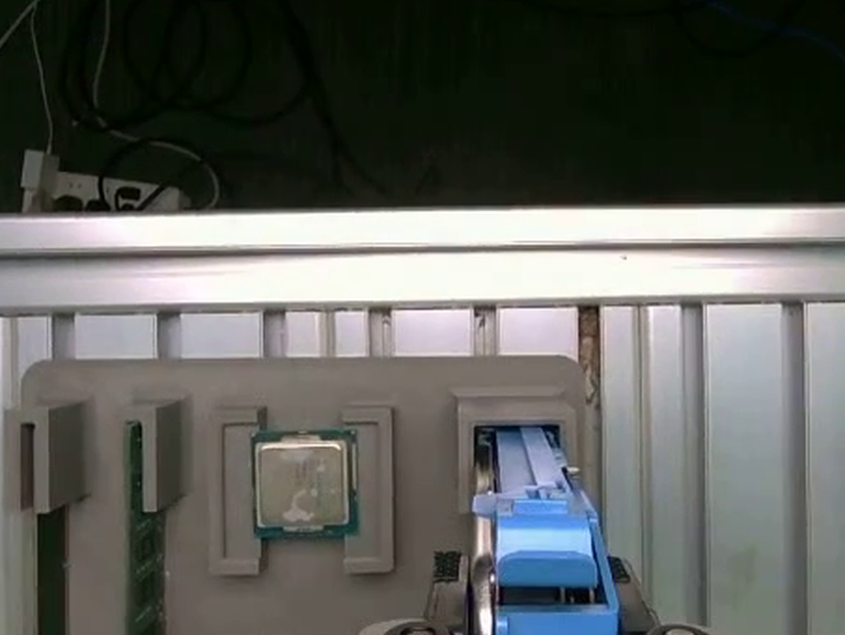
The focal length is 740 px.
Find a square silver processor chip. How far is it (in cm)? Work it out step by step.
Position in the image: (303, 479)
Endpoints: (254, 485), (349, 485)
Apparent span = 349 - 254 = 95 px
True span: about 3.4 cm
Distance from the camera = focal length * true span / apparent span = 740 * 3.4 / 95 = 26.5 cm
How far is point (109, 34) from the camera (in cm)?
112.3
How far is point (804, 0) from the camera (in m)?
1.149
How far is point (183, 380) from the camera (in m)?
0.270
